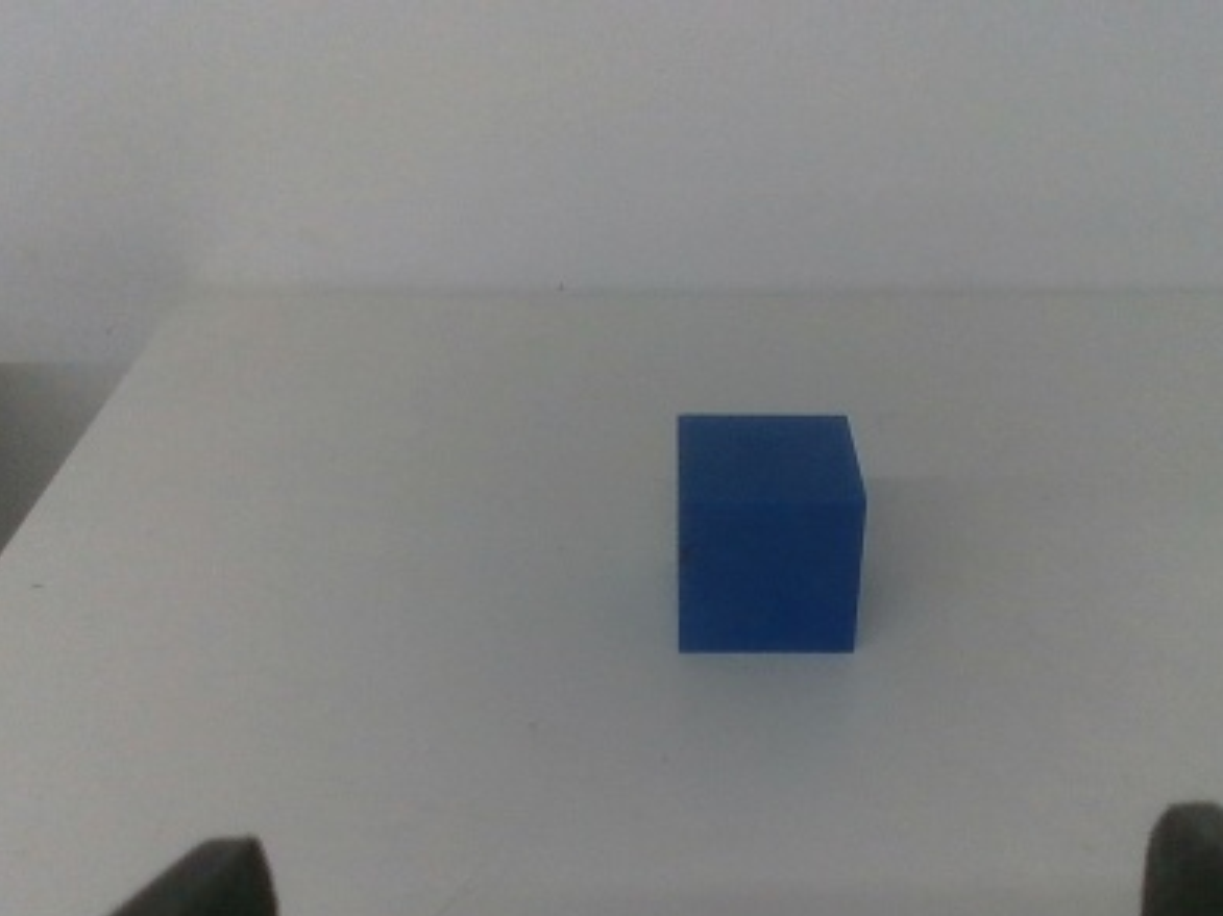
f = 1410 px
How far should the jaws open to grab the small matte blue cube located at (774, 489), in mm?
48 millimeters

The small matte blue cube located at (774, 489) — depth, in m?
0.372 meters

